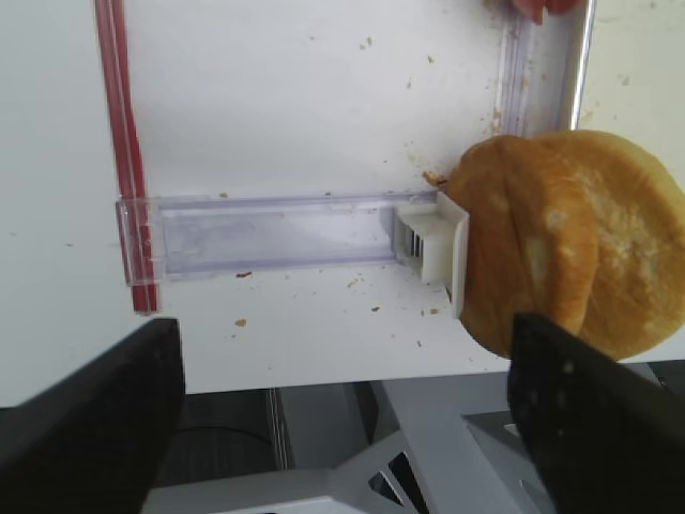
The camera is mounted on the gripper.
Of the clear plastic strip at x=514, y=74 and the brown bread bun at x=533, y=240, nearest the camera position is the brown bread bun.
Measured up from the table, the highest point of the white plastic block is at 2.5 inches.
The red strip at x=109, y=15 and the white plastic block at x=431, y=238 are 6.0 inches apart.
